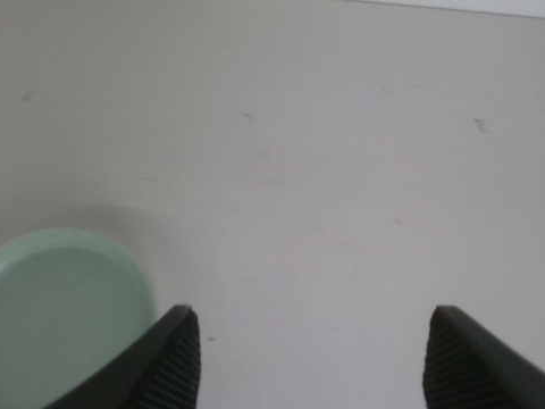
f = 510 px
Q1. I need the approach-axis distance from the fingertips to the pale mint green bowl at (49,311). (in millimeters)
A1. Approximately 282mm

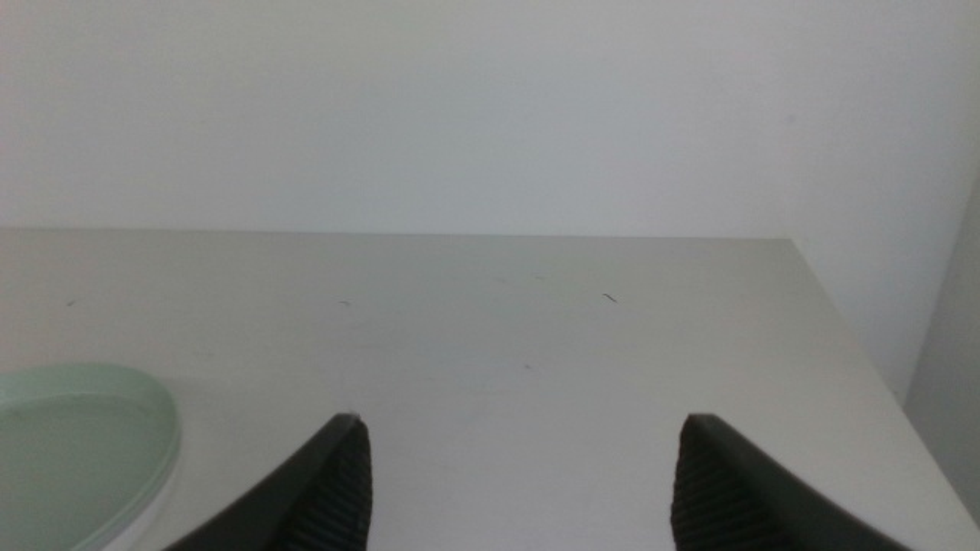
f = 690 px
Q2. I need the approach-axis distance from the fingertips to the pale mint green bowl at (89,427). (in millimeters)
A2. Approximately 262mm

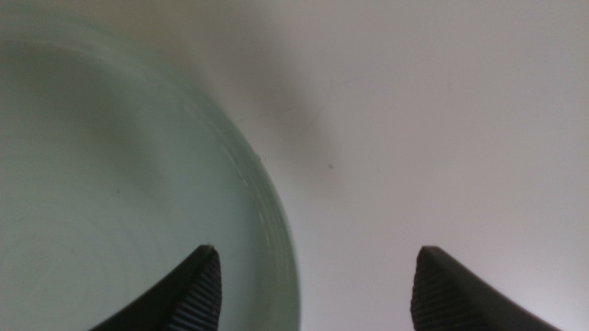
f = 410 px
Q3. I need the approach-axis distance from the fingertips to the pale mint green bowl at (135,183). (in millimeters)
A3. Approximately 27mm

